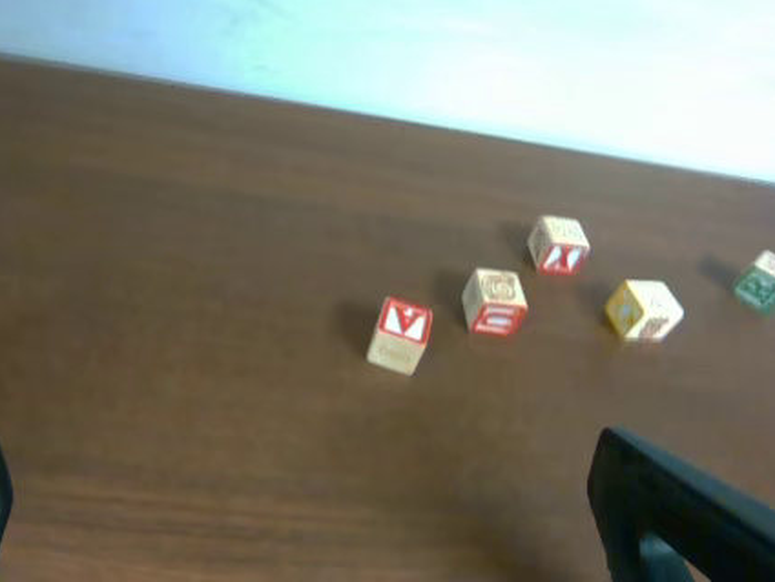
Query: I'm curious how wide the red-faced cube at (560,247) is. Use cm.
Result: approximately 4.2 cm
Query: Estimate the block at (491,298)'s real width, not how big it looks in the image. Use cm.
Result: approximately 4.1 cm
Query: Could you work out the distance between the red-faced cube at (560,247) and the block at (491,298) (cm)?
Result: approximately 9.5 cm
